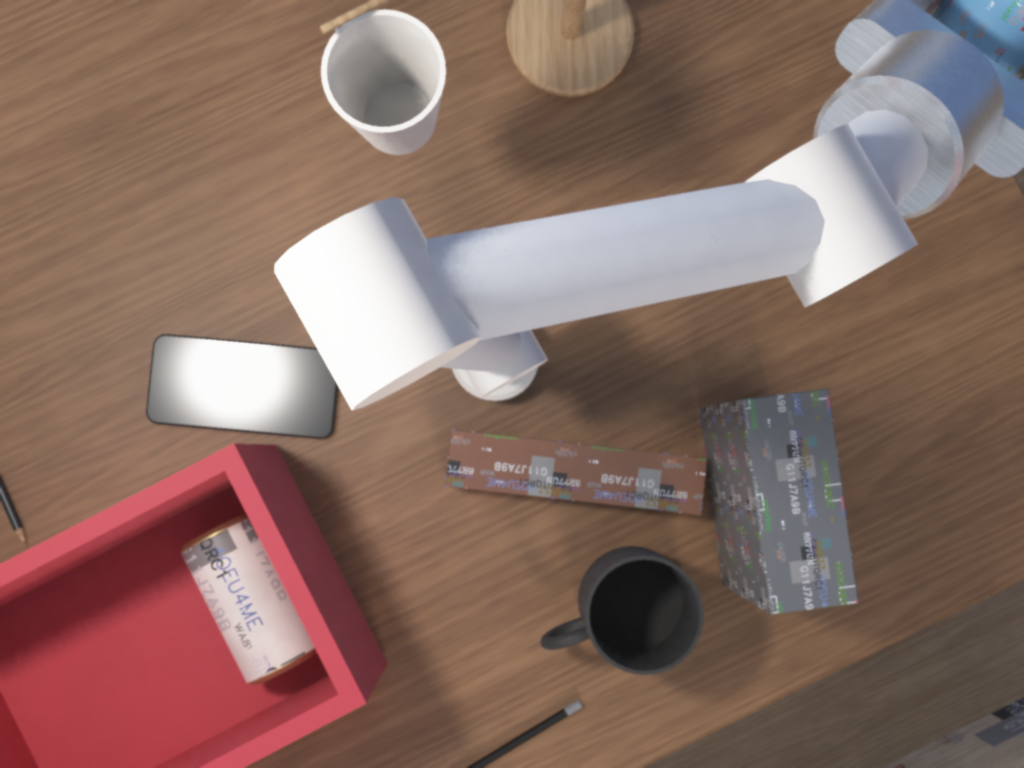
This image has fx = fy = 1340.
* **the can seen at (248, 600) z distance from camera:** 101.9 cm
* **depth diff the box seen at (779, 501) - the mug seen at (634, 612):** -19.1 cm
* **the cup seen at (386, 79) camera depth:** 89.2 cm
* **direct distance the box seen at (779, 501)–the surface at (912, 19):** 34.1 cm
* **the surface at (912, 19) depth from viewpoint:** 67.6 cm
